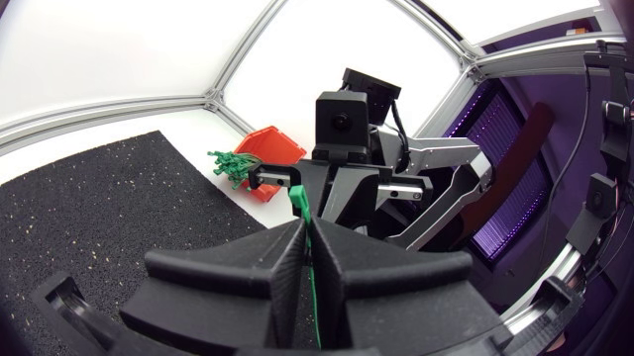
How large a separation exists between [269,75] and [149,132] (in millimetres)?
476

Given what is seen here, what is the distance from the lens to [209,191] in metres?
0.452

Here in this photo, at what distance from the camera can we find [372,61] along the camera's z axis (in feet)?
2.327

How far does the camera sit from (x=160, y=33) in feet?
1.301

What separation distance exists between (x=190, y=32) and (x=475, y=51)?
0.913m

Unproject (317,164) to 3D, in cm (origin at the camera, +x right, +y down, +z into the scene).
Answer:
(0.8, 0.3, 18.6)

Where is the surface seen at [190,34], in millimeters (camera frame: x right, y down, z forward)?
(-329, -358, 496)

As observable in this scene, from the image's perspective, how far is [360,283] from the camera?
36mm

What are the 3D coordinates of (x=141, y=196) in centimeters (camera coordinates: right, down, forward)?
(-29.0, 6.1, 31.0)

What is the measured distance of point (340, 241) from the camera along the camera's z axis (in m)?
0.065

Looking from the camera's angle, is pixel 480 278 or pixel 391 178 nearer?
pixel 391 178

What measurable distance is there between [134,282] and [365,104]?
0.343 metres

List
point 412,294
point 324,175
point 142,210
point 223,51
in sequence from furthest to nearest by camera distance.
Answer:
1. point 223,51
2. point 142,210
3. point 324,175
4. point 412,294

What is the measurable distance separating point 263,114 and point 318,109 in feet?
2.218

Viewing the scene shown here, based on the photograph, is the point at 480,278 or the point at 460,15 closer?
the point at 460,15

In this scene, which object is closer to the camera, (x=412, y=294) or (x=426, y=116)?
(x=412, y=294)

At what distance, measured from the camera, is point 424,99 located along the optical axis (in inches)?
27.99

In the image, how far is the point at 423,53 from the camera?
0.665 metres

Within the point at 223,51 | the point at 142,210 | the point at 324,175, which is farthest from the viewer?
the point at 223,51

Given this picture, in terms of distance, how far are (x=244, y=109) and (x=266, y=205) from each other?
0.431 m

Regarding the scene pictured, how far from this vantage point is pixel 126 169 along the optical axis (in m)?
0.321

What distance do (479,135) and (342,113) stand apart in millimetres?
2876

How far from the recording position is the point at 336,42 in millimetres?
710
